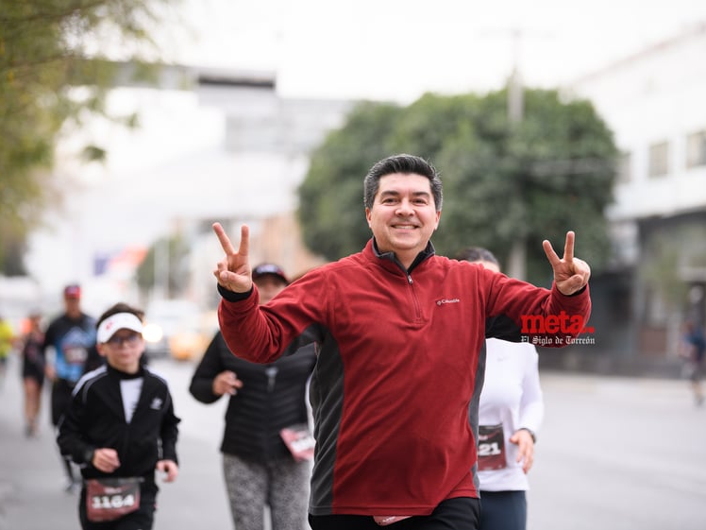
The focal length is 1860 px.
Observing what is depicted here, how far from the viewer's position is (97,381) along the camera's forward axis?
9829mm

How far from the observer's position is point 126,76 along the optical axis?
17.1m

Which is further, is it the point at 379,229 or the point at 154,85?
the point at 154,85

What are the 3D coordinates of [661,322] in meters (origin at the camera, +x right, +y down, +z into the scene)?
(10.85, 2.03, 65.34)

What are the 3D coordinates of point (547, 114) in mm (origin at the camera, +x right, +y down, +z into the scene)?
(6594, -5077, 62791)

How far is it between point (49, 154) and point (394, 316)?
12.2 metres

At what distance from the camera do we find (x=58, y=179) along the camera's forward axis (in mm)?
43547

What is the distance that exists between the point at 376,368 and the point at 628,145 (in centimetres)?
6510

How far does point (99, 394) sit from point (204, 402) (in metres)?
1.22

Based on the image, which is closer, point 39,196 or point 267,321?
point 267,321

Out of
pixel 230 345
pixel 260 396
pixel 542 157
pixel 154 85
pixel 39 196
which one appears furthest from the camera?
pixel 542 157

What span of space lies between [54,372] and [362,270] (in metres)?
14.5

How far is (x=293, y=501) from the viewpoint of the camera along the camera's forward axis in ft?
33.9

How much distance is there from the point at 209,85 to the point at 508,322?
1474 centimetres

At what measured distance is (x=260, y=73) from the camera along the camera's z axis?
74.2ft

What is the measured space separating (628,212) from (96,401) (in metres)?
60.9

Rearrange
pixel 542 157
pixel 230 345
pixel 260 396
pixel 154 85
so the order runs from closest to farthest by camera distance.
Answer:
pixel 230 345
pixel 260 396
pixel 154 85
pixel 542 157

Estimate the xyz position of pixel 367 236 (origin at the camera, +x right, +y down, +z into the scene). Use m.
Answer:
(0.57, -1.11, 72.86)

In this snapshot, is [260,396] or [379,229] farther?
[260,396]

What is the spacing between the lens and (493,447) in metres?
8.94

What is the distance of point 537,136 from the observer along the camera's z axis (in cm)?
6071

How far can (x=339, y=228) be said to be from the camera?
78.5 meters

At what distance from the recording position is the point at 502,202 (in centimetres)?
6121
